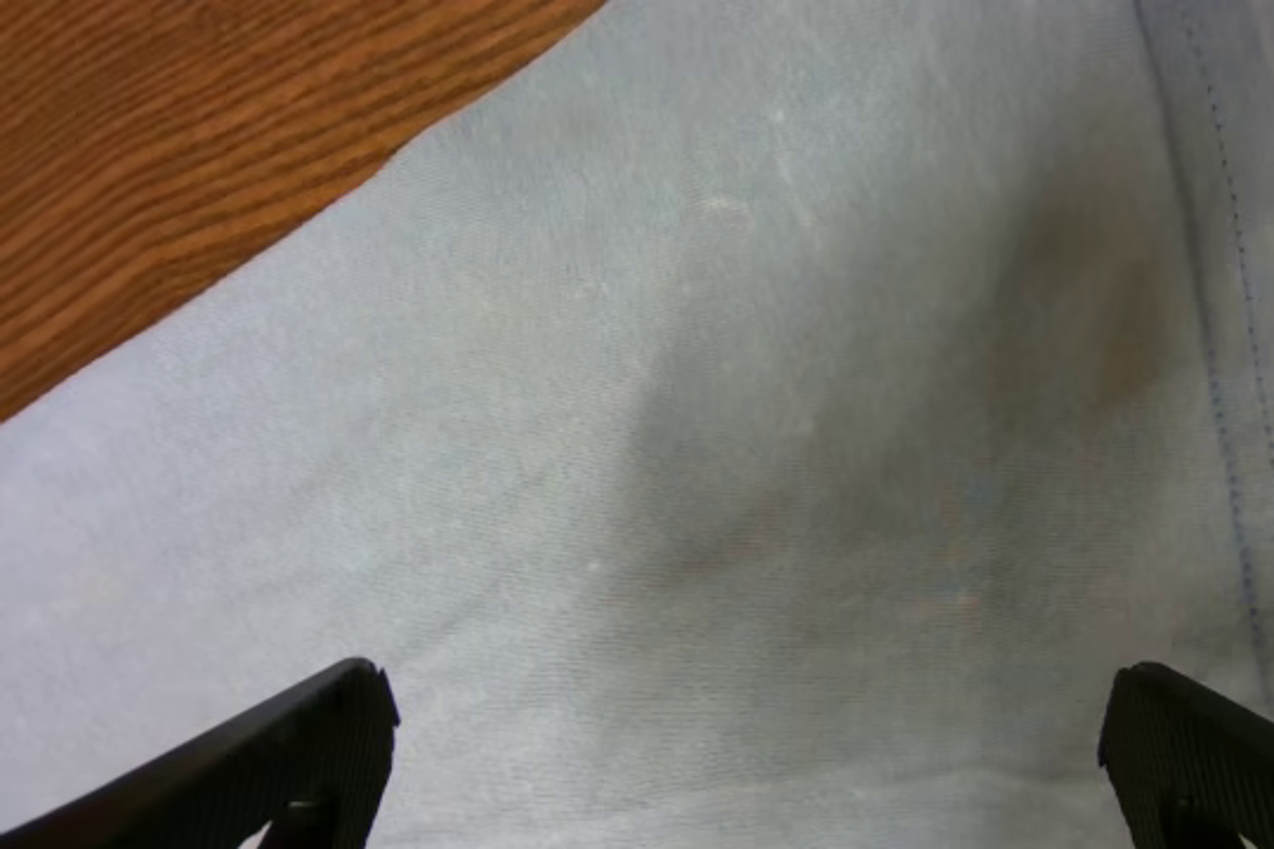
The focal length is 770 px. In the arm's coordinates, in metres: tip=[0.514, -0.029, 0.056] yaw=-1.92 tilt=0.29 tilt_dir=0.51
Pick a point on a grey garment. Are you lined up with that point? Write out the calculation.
Grey garment: pixel (793, 409)
Going straight down, the gripper lands at: (815, 529)
Offset right in the image ≈ -0.004 m
Offset up in the image ≈ 0.024 m
Image right, in the arm's axes = (cos(yaw), sin(yaw)) = (cos(-1.92), sin(-1.92)) = (-0.342, -0.940)
Image up, in the arm's axes = (-sin(yaw), cos(yaw)) = (0.940, -0.342)
Move = offset right × image right + offset up × image up = -0.004 × (-0.342, -0.940) + 0.024 × (0.940, -0.342) = (0.024, -0.004) m
Target = tip + move = (0.514, -0.029) + (0.024, -0.004) = (0.538, -0.033) m
Distance to move = √(0.024² + (-0.004)²) = 0.024 m
Lined up (within 0.02 m)? 0.024 ≥ 0.02, so no
